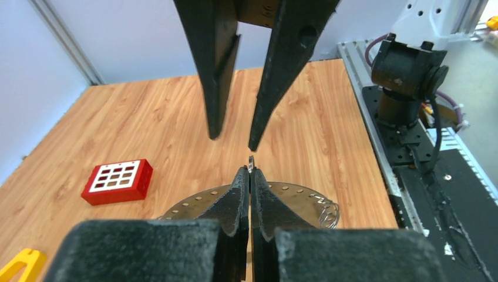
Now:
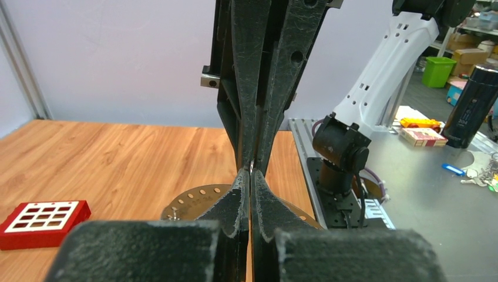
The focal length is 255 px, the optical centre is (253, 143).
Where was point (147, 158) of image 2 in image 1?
[193, 110]
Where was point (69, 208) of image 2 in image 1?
[133, 167]
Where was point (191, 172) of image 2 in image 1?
[237, 119]
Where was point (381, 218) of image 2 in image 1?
[457, 149]
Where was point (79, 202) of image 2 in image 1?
[140, 161]
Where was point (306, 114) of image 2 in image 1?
[357, 35]
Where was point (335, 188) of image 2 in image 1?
[398, 120]
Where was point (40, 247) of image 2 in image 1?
[119, 202]
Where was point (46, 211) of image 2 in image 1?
[115, 171]
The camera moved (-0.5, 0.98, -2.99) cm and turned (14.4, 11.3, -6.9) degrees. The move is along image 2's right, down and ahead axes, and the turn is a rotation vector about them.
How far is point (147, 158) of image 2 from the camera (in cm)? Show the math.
Match in image 1: (193, 110)
Lens distortion: small
Corrected for the turn = (193, 110) rotated by (-14.4, -11.3, 6.9) degrees = (138, 164)
Shift in x = 138 − 147 = -9 px, too small to triangulate
Depth by eye ≈ 56.5 cm
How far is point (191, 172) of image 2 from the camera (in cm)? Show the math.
Match in image 1: (237, 119)
Lens distortion: small
Corrected for the turn = (237, 119) rotated by (-14.4, -11.3, 6.9) degrees = (184, 179)
Shift in x = 184 − 191 = -7 px, too small to triangulate
Depth by eye ≈ 53.3 cm
